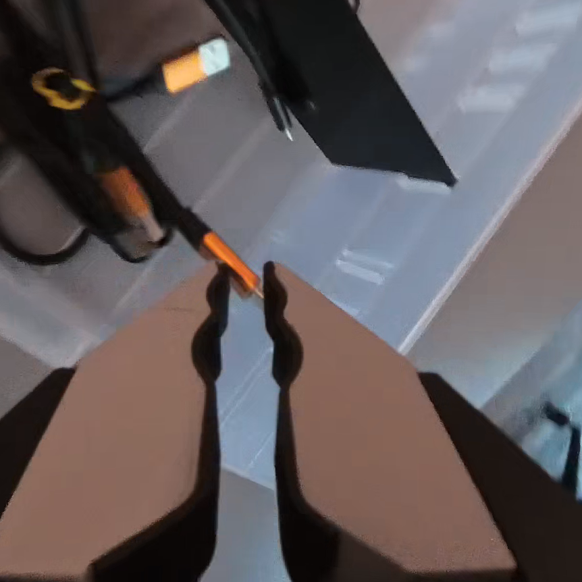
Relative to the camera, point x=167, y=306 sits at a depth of 11.1 centimeters.
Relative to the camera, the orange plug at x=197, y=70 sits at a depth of 22.2 centimeters.
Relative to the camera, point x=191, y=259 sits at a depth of 25.5 centimeters.
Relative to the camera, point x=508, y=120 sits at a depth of 23.4 centimeters.
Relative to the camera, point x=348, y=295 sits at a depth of 22.6 centimeters.
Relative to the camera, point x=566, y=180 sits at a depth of 40.4 centimeters.
